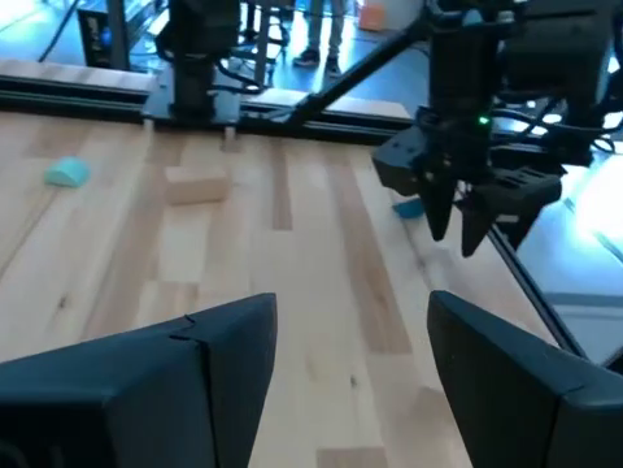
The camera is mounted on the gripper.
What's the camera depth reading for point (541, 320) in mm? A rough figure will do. About 398 millimetres.
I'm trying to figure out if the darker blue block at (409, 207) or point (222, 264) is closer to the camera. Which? Point (222, 264).
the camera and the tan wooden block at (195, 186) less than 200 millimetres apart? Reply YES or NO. NO.
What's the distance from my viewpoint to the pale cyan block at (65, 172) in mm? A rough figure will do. About 442 millimetres.
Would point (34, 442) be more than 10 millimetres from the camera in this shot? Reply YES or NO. YES.
